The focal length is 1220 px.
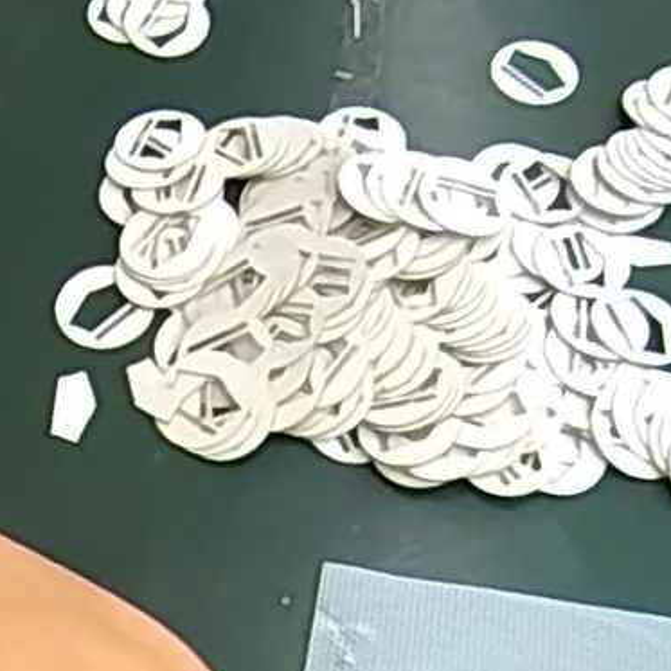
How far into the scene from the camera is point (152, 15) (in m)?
0.268

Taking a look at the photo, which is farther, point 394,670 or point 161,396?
point 161,396

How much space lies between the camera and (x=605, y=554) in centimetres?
20.5

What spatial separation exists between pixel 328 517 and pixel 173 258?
59 millimetres

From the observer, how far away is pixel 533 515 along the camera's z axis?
0.208 meters

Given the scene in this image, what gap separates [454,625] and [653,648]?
0.105ft

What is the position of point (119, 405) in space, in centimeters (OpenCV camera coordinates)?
(-3.8, 1.2, 21.6)

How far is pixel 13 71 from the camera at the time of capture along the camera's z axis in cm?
25.8

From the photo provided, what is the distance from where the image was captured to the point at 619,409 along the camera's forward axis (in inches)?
8.55

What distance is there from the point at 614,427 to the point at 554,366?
0.015 m

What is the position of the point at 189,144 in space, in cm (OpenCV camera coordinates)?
(-3.0, -3.9, 24.7)

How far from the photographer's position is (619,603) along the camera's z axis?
201 millimetres

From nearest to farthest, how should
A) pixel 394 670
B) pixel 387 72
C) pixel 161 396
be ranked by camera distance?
1. pixel 394 670
2. pixel 161 396
3. pixel 387 72

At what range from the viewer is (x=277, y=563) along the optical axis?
0.661ft

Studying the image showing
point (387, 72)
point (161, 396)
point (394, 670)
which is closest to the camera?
point (394, 670)

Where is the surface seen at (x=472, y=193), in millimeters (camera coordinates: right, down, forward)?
(26, -27, 236)

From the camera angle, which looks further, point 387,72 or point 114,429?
point 387,72

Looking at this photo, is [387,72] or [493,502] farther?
[387,72]

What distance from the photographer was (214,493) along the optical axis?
208 millimetres

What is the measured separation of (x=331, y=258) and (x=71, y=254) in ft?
0.168

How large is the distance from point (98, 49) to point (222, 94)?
0.033 metres

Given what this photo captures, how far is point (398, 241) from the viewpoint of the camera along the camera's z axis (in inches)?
8.95

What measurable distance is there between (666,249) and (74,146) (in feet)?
0.394
